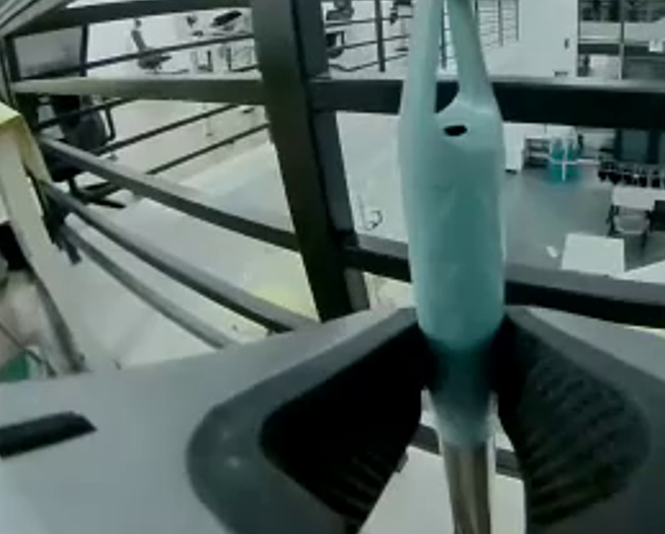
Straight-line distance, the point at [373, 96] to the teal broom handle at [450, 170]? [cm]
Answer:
Best guess: 24.4 centimetres.
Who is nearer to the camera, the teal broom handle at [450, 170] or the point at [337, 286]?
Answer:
The teal broom handle at [450, 170] is closest.
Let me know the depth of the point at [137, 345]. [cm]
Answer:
It's 111.8 centimetres away.
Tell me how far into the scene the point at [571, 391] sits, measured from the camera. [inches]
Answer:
Close to 3.0 inches.
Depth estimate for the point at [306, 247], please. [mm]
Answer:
463 millimetres or so.
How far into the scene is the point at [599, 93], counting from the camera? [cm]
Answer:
Somewhere near 18.6 centimetres.
